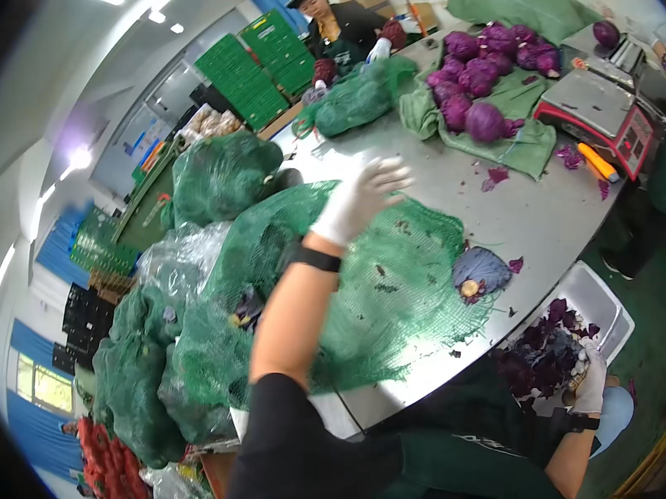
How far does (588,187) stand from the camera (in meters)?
0.336

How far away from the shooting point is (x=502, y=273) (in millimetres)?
377

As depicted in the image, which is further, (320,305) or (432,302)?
(432,302)

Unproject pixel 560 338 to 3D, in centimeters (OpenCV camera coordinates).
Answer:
(99.1, 40.8, 74.0)

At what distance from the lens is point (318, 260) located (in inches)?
13.06

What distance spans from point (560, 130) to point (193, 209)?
1168mm

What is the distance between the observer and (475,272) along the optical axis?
1.359ft

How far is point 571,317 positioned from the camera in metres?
0.780

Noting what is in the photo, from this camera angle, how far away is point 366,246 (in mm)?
591

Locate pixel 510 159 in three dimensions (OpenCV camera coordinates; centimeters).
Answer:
(41.6, -21.5, 47.3)

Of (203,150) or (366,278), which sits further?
(203,150)

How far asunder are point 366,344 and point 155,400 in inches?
35.34

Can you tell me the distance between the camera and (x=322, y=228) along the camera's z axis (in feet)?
1.106

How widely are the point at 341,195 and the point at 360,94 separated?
650mm

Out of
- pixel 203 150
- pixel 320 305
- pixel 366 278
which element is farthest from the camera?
pixel 203 150

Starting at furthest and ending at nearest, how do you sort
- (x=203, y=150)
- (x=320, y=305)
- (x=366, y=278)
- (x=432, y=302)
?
(x=203, y=150) → (x=366, y=278) → (x=432, y=302) → (x=320, y=305)

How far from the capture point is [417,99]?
24.72 inches

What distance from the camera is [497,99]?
0.554 metres

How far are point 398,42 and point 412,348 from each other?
4.281ft

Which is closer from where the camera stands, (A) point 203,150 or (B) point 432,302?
(B) point 432,302

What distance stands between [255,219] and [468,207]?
1.780 ft

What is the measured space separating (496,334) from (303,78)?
2500 mm

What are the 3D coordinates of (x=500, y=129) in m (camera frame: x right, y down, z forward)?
(0.400, -0.292, 0.470)
